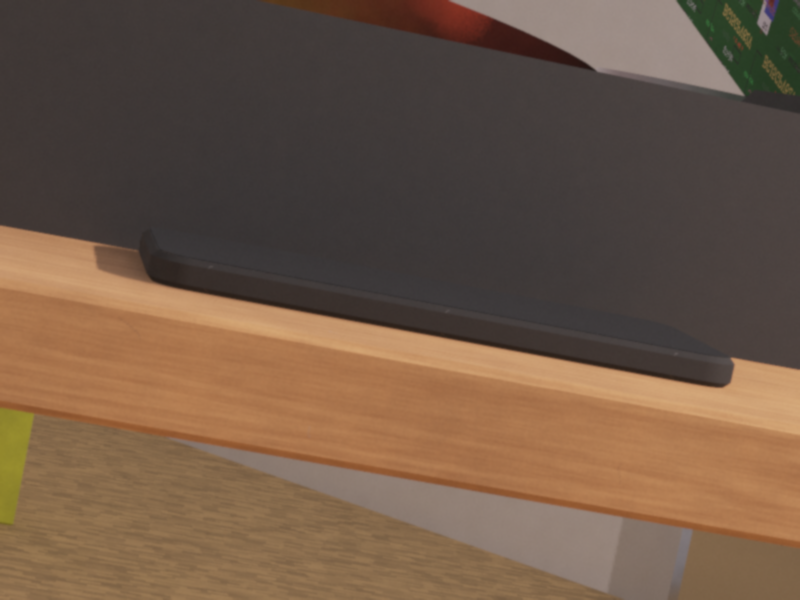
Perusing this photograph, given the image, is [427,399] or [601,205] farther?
[601,205]

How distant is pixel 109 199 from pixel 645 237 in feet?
0.516

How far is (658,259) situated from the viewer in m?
0.684

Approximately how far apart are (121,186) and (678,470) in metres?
0.188

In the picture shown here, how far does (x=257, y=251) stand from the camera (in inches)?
24.79

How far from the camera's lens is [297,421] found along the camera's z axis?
536 mm

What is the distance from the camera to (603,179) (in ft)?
2.222

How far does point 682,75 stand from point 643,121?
11.274ft

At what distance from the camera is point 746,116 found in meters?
0.684

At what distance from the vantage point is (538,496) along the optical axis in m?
0.546

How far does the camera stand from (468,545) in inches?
168.93

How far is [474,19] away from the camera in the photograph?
749 millimetres

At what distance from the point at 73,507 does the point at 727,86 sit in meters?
1.332

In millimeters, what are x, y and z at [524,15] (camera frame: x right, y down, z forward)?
(230, -524, 4282)

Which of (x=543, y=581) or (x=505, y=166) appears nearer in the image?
(x=505, y=166)

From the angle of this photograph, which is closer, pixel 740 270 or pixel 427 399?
pixel 427 399

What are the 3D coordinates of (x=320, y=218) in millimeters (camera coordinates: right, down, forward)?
(-23, -23, 661)
